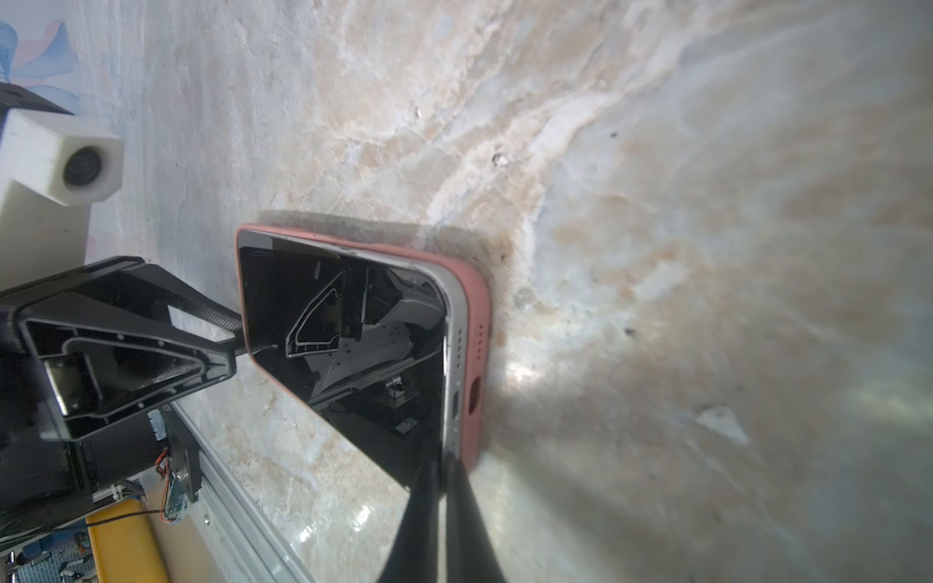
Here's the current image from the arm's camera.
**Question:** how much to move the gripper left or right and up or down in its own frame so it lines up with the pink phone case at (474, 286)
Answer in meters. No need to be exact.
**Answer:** right: 0.01 meters / up: 0.05 meters

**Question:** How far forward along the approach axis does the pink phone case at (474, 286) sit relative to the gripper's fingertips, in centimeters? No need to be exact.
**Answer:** about 2 centimeters

